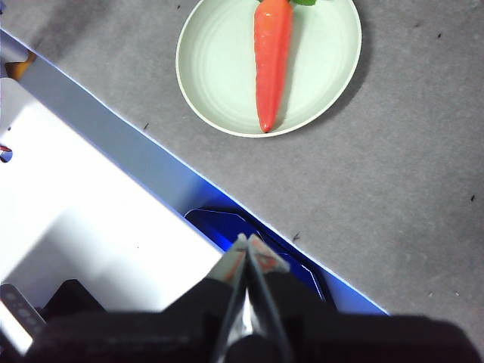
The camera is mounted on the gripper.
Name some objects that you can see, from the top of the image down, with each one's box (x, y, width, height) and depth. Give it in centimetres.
- light green plate: [176, 0, 185, 138], 39.7 cm
- orange toy carrot: [254, 0, 39, 132], 34.7 cm

